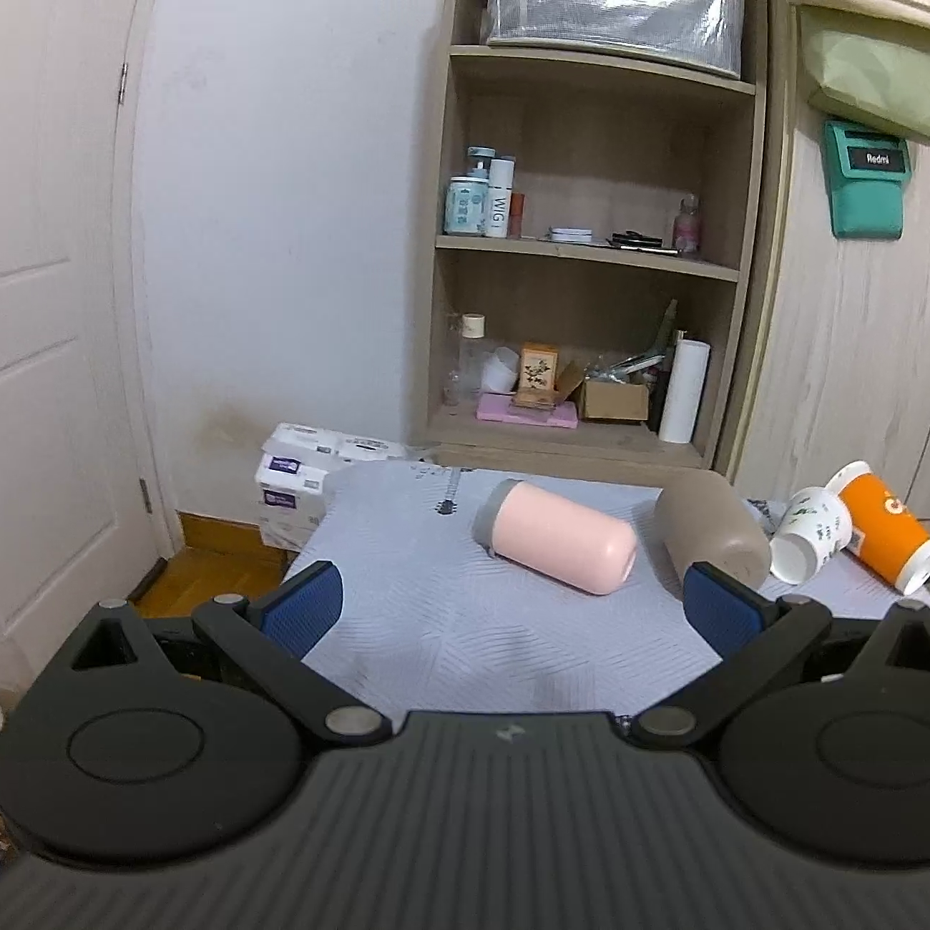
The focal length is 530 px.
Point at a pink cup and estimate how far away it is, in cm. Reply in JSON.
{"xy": [526, 524], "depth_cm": 39.0}
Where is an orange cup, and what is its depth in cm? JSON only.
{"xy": [887, 541], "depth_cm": 39.9}
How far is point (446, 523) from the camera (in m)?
0.461
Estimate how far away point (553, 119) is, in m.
0.879
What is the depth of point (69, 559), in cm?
89.9
